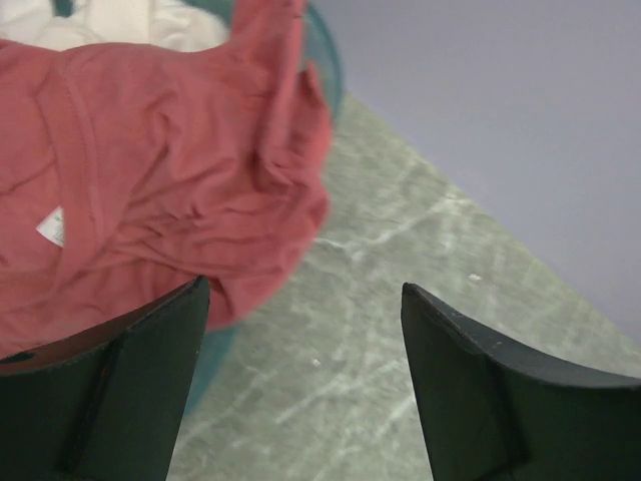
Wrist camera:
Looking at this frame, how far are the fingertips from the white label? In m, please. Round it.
Looks like 0.17 metres.
